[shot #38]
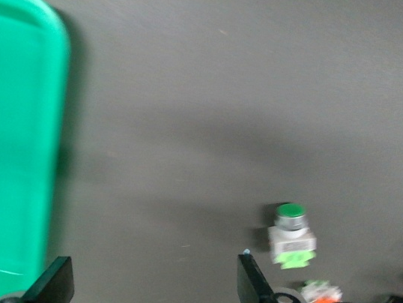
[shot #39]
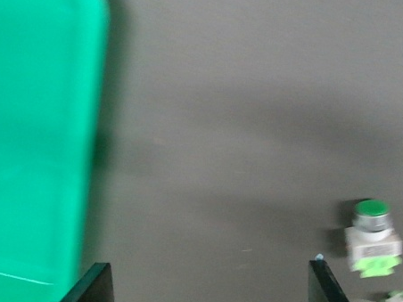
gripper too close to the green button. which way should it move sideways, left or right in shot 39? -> Left
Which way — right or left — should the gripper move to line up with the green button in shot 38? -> Right
